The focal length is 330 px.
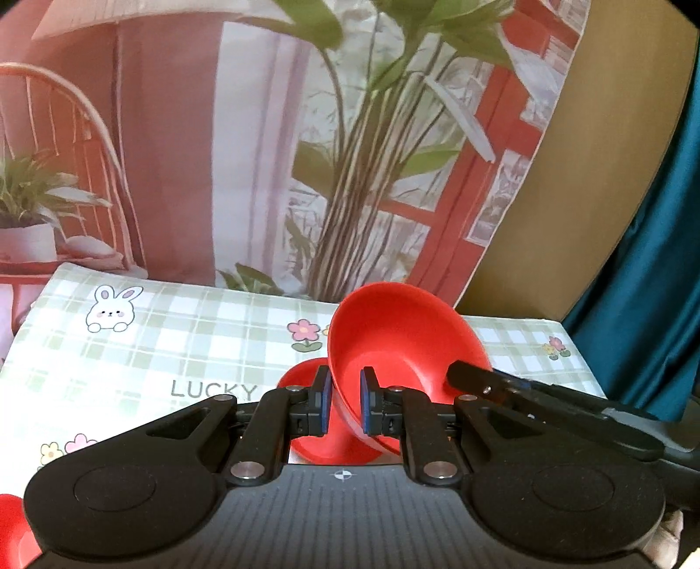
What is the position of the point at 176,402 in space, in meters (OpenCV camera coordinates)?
(-0.175, 0.114, 0.297)

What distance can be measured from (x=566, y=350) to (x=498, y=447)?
617 mm

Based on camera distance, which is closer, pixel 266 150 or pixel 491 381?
pixel 491 381

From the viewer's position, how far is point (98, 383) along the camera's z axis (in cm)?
27.6

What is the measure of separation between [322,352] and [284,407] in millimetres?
314

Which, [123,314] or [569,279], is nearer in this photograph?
[123,314]

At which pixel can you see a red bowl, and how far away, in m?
(407,337), 0.223 m

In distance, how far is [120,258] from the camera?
1.357 ft

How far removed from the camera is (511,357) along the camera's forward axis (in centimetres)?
47.6

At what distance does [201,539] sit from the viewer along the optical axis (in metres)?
0.038

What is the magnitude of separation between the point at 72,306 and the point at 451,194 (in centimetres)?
54.0

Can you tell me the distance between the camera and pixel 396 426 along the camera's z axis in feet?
0.326

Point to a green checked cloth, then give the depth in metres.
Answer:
(184, 346), 0.351 metres

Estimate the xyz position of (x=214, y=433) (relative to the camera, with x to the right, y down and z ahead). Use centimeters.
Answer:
(-3.2, 3.5, 7.2)

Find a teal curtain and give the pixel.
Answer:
(656, 263)

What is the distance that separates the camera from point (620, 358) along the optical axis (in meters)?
0.486

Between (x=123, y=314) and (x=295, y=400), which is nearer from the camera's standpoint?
(x=295, y=400)

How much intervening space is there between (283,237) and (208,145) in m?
0.162

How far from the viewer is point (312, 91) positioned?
0.286m

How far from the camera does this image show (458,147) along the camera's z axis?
1.153 feet
